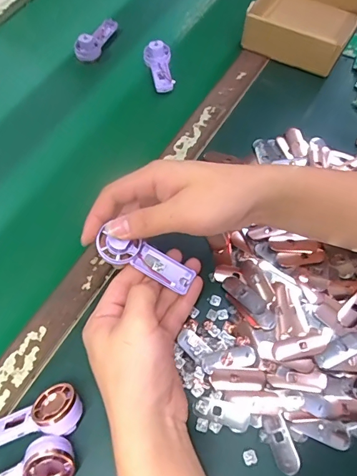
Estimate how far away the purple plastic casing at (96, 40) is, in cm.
62.3
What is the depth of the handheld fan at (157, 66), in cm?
57.0
